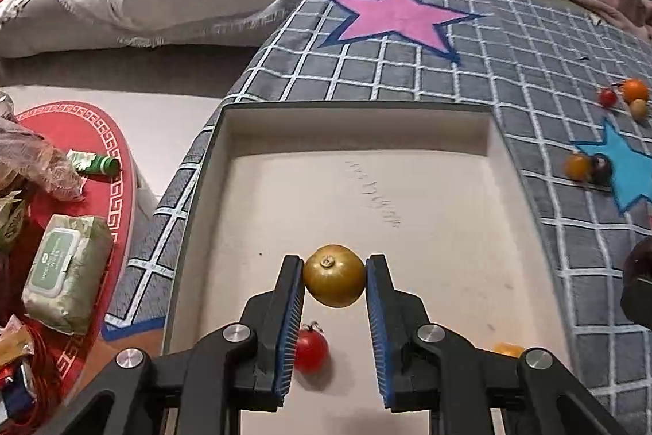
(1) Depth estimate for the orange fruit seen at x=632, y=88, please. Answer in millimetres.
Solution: The orange fruit seen at x=632, y=88 sits about 309mm away.
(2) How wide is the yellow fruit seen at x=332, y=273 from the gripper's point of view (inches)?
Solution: Around 0.8in across.
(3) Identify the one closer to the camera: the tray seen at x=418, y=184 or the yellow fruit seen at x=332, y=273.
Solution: The yellow fruit is closest.
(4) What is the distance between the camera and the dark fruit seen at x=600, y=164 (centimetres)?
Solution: The camera is 24.0cm from the dark fruit seen at x=600, y=164.
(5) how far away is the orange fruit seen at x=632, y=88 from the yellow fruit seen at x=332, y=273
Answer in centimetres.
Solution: ~43.6cm
